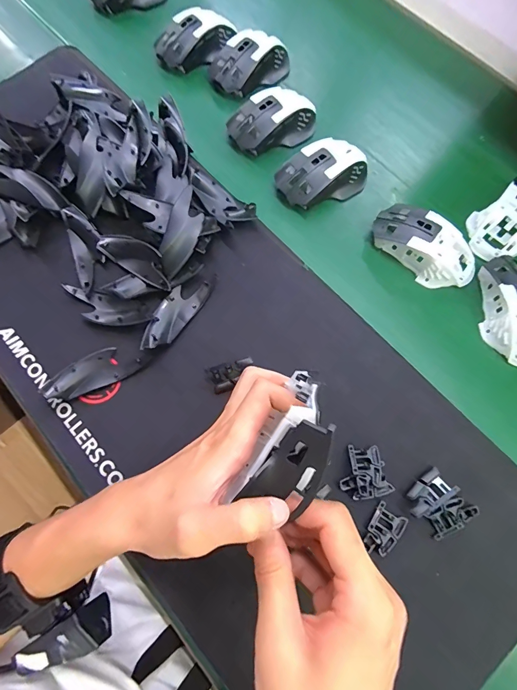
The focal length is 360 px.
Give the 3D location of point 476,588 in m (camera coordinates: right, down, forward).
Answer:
(0.178, 0.199, 0.292)

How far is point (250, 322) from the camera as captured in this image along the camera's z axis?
0.362 m

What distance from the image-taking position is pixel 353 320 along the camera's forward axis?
357mm

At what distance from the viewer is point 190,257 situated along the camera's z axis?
0.369 m

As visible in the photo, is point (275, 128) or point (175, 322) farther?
point (275, 128)

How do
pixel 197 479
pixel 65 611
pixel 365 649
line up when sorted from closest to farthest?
1. pixel 365 649
2. pixel 197 479
3. pixel 65 611

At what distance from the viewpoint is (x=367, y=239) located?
40.2cm

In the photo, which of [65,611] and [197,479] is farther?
[65,611]

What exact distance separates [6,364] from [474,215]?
1.735ft

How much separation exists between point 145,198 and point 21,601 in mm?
351

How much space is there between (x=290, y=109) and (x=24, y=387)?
0.423 m

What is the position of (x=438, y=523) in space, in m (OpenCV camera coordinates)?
(0.153, 0.152, 0.304)

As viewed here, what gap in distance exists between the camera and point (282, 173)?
1.337 ft

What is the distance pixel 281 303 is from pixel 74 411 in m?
0.227

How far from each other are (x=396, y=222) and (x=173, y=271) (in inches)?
9.45

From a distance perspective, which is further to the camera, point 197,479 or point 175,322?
point 175,322

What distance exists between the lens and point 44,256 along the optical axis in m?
0.387

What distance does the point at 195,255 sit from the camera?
0.370 metres

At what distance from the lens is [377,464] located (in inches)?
12.34

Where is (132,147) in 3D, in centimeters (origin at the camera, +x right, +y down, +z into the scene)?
(-13.2, -20.8, 37.6)

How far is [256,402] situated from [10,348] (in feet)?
0.931

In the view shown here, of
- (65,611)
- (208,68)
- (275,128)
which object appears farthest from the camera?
(208,68)

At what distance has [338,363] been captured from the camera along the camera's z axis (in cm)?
34.6
